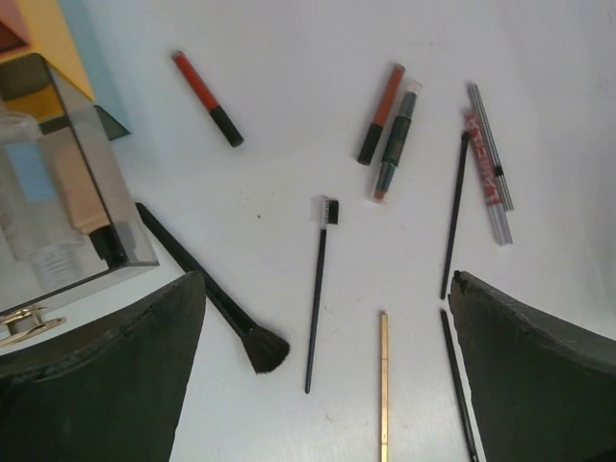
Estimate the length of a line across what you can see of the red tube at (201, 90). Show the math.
True size ≈ 10.5 cm
Edge pixels: (176, 53), (238, 144)
Size in the image = √((238 - 176)² + (144 - 53)²) = 110 px
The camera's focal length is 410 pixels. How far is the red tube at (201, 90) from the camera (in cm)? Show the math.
Distance from the camera = focal length × true size / size in the image = 410 × 10.5 / 110 = 39.1 cm
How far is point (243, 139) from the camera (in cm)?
38.3
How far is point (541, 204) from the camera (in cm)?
40.7
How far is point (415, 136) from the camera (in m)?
0.404
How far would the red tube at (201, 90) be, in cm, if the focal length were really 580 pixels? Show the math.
Distance from the camera = focal length × true size / size in the image = 580 × 10.5 / 110 = 55.4 cm
